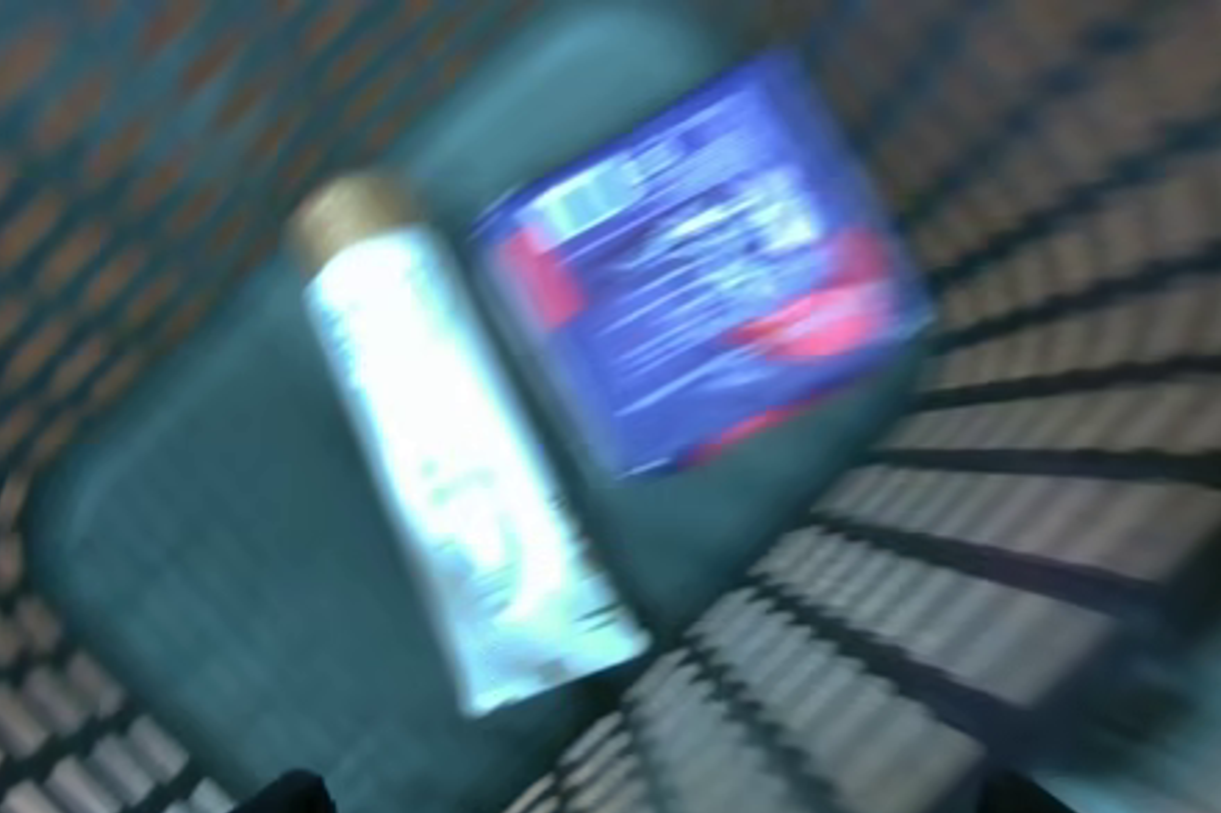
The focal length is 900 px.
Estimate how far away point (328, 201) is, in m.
0.377
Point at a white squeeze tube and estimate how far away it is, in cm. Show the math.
Pixel: (531, 620)
Edges: (360, 176), (560, 685)
Apparent size = sqrt((560 - 360)^2 + (685 - 176)^2) = 547 px
Real size ≈ 23.2 cm
Distance = focal length * real size / apparent size = 900 * 23.2 / 547 = 38.2 cm
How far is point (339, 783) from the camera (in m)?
0.388
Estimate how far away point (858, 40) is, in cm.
30.5
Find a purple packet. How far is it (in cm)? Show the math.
Pixel: (697, 267)
Edges: (542, 366), (866, 183)
Apparent size = sqrt((866 - 542)^2 + (366 - 183)^2) = 372 px
Real size ≈ 14.6 cm
Distance = focal length * real size / apparent size = 900 * 14.6 / 372 = 35.3 cm
